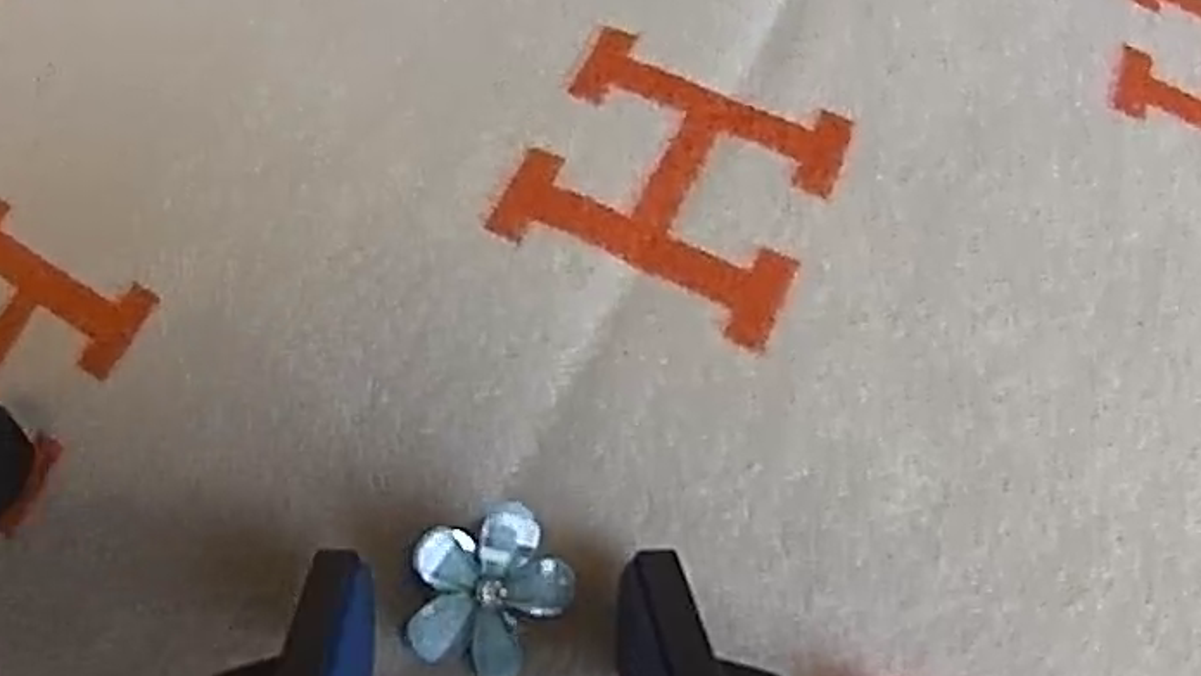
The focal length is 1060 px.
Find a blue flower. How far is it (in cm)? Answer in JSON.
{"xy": [491, 586], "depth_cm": 12.4}
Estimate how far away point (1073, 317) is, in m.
0.14
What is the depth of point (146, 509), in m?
0.14
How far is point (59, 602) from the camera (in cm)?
13.8
